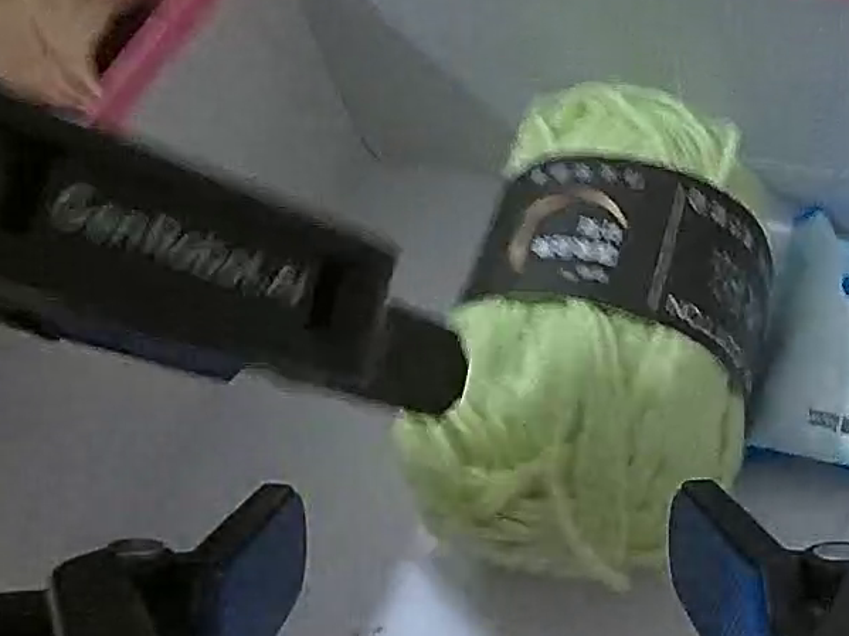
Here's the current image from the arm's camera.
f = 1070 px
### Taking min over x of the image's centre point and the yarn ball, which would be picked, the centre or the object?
the centre

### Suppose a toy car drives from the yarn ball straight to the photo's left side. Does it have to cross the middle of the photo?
yes

